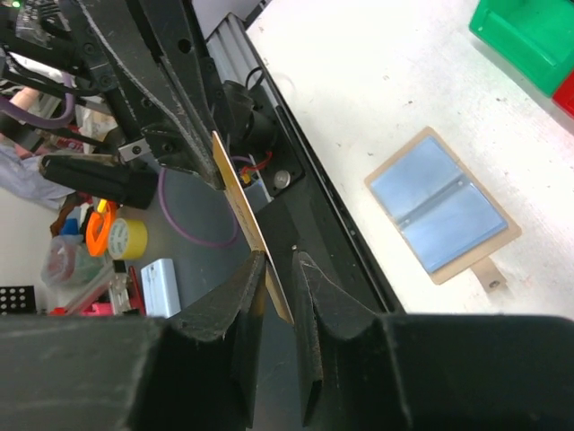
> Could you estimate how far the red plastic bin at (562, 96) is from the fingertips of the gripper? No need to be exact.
33 centimetres
